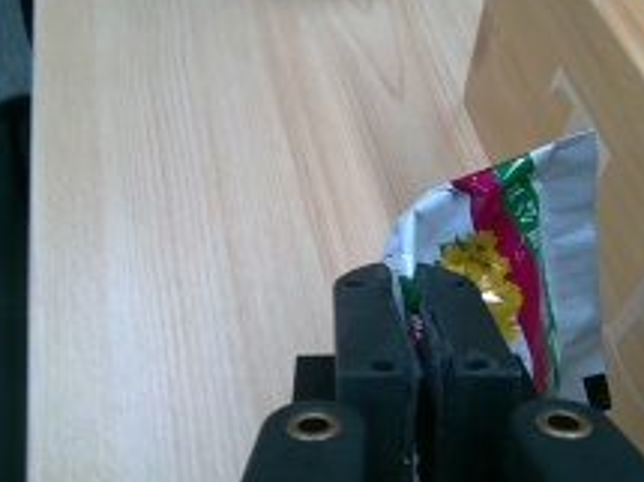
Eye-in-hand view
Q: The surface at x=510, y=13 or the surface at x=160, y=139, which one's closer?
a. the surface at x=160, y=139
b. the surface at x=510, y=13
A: b
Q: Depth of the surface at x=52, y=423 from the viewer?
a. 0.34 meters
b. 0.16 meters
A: b
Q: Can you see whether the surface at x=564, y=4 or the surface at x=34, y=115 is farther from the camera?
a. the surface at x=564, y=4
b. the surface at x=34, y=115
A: b
